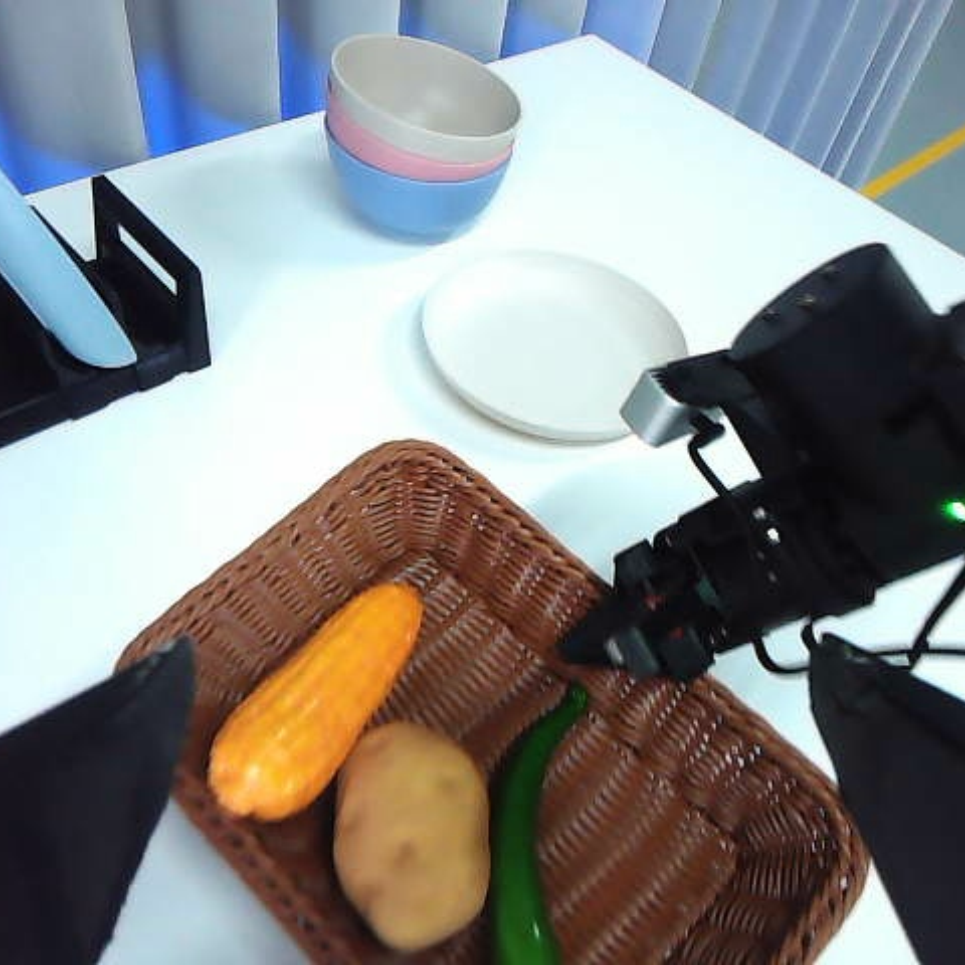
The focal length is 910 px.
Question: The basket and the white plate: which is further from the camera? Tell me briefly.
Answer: The white plate is further away.

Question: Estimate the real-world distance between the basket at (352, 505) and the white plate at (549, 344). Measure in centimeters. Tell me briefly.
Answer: Straight line: 27.0 cm.

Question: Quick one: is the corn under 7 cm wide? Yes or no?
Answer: yes

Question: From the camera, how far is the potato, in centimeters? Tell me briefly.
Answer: The camera is 37.3 cm from the potato.

